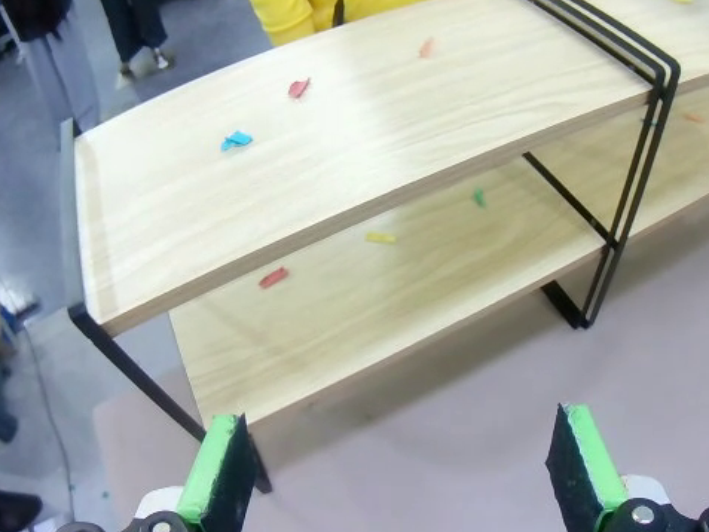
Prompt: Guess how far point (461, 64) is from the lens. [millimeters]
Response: 364 millimeters

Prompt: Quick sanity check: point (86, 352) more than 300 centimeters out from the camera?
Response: Nope

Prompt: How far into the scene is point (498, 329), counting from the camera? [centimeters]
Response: 61.6 centimeters

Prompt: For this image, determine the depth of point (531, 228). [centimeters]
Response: 49.7 centimeters

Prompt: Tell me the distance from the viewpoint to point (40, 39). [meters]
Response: 2.033 meters

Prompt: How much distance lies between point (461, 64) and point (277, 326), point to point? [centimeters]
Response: 26.8 centimeters

